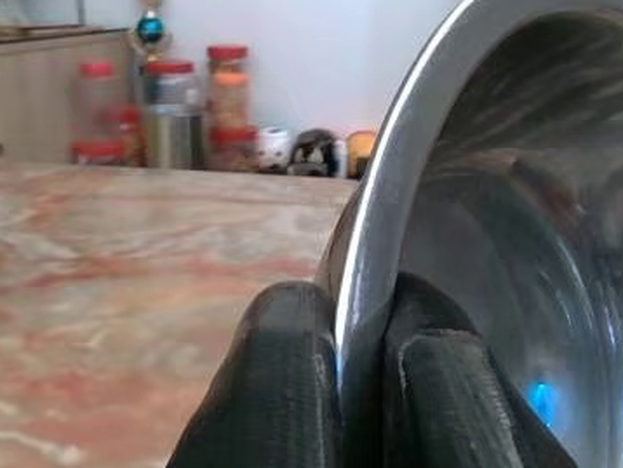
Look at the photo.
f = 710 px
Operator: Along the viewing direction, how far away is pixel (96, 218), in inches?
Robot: Roughly 32 in.
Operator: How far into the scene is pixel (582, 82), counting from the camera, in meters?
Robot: Its depth is about 0.15 m.
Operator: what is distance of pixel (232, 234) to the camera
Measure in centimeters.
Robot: I'd say 76 cm.
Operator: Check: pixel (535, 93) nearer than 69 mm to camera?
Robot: No.
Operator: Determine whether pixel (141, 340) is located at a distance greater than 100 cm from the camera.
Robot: No.
